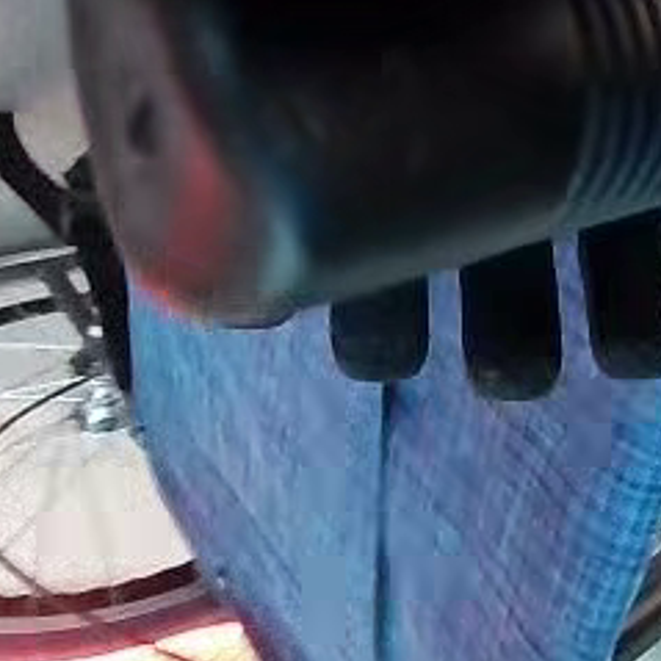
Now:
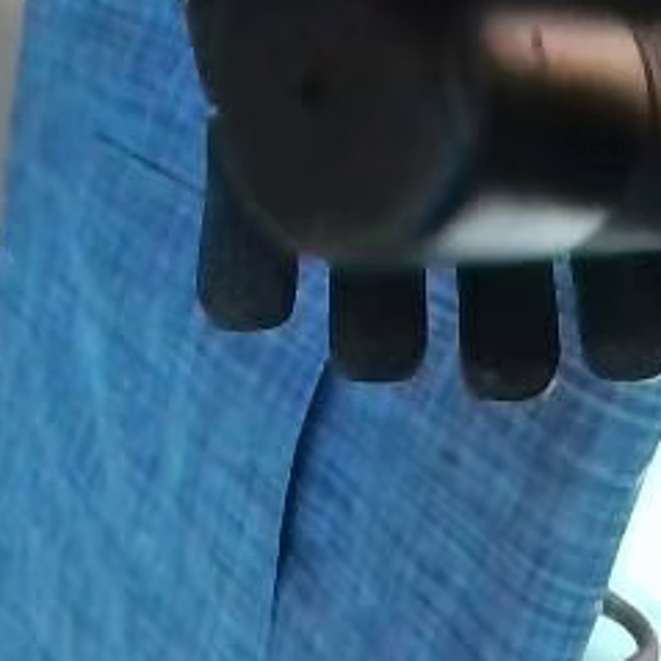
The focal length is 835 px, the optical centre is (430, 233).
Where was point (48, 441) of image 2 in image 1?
hidden
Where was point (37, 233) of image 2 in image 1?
hidden
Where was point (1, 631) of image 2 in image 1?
[171, 449]
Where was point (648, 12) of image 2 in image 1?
on the gripper
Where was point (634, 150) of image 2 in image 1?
on the gripper
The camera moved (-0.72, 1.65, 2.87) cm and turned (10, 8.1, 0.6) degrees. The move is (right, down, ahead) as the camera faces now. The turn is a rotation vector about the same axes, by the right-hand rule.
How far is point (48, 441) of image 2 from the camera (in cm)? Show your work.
In image 1: hidden, so can't triangulate
Estimated depth: about 38.8 cm
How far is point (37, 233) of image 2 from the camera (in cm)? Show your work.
In image 1: hidden, so can't triangulate
Estimated depth: about 40.1 cm
